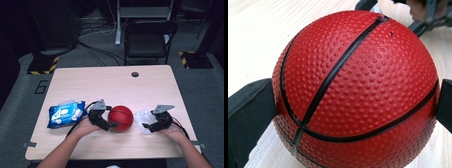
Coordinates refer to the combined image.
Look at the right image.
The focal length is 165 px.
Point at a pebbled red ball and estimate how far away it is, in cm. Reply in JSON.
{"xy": [356, 88], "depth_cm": 6.9}
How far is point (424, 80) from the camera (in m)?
0.079
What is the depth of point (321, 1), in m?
0.364
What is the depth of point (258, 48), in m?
0.245
